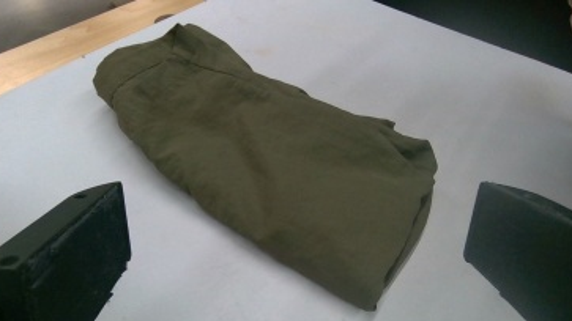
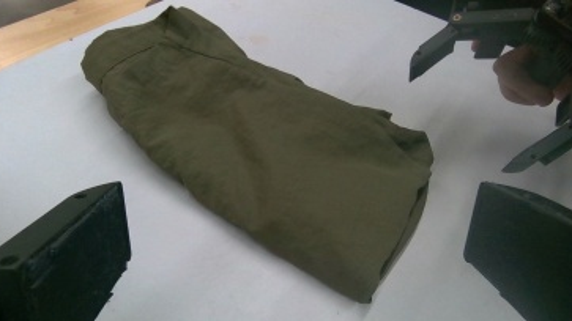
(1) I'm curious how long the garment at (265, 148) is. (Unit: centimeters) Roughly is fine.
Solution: I'd say 30 cm.
